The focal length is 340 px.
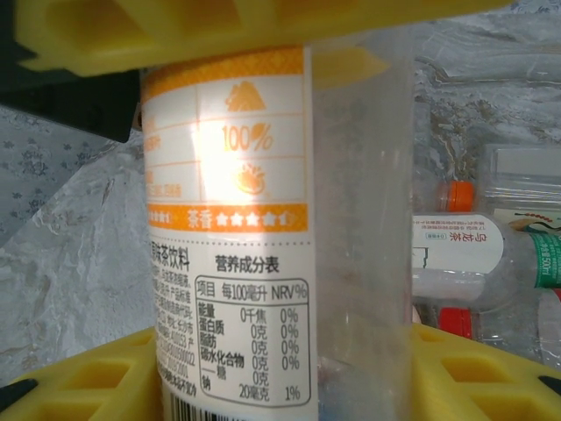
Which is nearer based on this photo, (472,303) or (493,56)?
(472,303)

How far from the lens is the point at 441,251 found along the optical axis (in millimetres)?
225

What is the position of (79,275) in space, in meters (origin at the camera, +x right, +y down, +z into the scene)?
(-0.255, 0.082, 0.427)

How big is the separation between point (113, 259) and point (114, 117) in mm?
378

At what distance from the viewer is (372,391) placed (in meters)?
0.062

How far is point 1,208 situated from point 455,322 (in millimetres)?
662

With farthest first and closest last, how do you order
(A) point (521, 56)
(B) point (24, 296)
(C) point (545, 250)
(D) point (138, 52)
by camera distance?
(B) point (24, 296) > (A) point (521, 56) > (C) point (545, 250) > (D) point (138, 52)

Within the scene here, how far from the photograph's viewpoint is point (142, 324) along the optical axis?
0.352 metres

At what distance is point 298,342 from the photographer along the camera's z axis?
2.02 inches

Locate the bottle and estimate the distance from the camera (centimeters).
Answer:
(228, 236), 5.1 centimeters

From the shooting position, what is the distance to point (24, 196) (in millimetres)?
565

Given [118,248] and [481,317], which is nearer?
[481,317]

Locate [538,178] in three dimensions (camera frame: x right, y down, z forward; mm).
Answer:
(188, -24, 248)

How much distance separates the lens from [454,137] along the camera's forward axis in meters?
0.350

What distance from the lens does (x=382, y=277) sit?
2.47 inches

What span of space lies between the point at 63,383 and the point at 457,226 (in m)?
0.233

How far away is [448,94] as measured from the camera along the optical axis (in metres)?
0.387

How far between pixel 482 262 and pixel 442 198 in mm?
90
